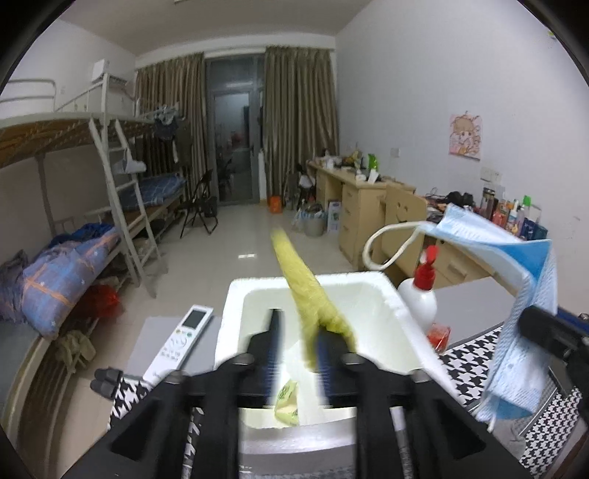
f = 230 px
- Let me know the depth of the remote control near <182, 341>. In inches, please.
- 12.8 in
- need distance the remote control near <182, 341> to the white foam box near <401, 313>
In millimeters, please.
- 329 mm
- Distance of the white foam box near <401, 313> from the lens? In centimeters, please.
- 19.3 cm
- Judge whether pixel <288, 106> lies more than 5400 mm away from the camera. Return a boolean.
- false
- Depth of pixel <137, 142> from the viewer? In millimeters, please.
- 2689 mm
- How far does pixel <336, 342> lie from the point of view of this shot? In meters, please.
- 0.089 m
